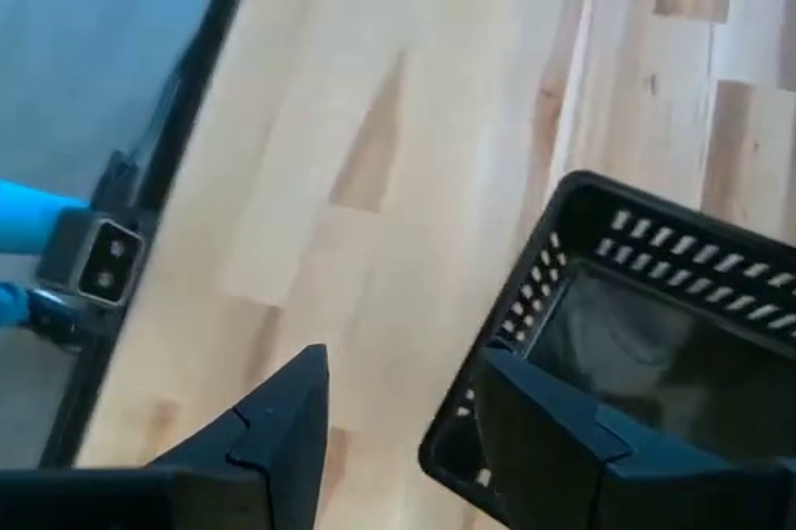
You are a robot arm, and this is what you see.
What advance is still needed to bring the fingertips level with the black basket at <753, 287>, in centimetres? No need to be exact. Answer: I'd say 13 cm.
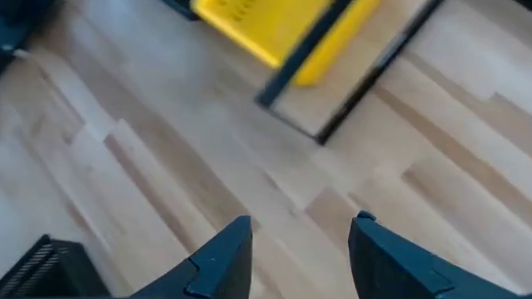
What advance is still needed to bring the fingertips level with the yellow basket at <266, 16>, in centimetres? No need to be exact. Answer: I'd say 26 cm.
